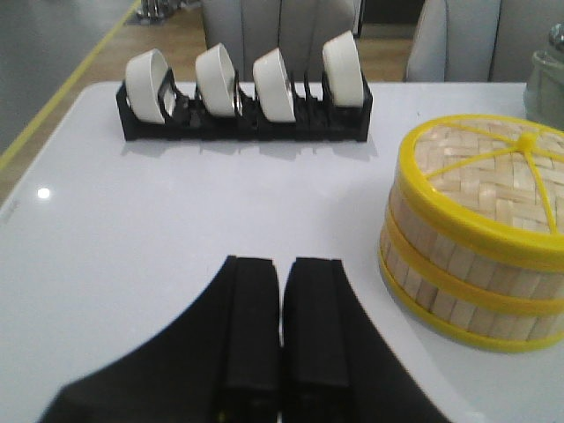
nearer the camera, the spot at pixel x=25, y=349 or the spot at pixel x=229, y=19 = the spot at pixel x=25, y=349
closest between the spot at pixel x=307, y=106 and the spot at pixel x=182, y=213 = the spot at pixel x=182, y=213
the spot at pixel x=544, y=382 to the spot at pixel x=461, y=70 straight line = 80.9 cm
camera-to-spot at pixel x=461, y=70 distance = 103.6 cm
